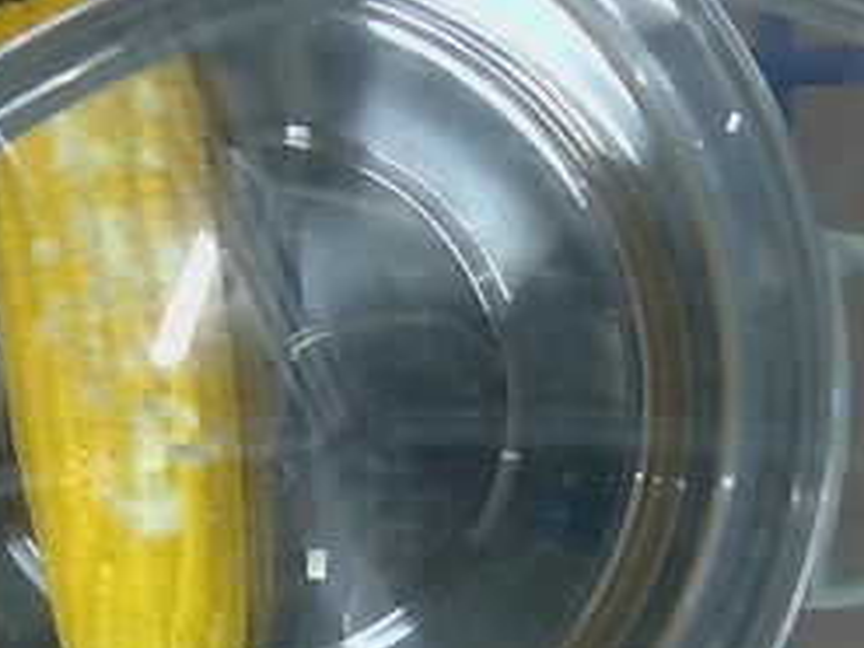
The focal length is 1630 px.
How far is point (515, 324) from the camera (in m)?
0.335
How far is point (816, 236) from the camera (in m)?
0.292
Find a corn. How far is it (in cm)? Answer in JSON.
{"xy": [92, 201], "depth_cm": 32.4}
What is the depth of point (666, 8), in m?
0.285
